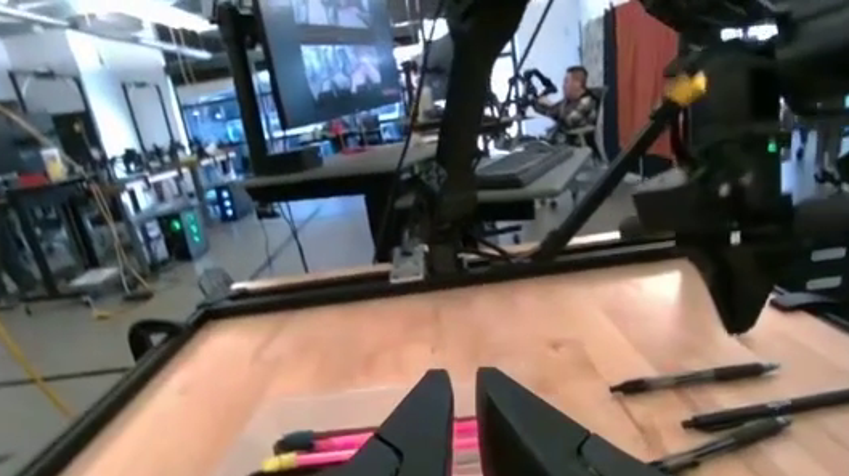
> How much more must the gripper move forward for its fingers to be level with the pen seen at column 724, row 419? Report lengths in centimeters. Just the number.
23.3
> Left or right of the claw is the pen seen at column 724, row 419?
right
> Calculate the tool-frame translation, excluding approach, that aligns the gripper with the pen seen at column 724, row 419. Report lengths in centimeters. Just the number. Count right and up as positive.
[22.2, -16.3]
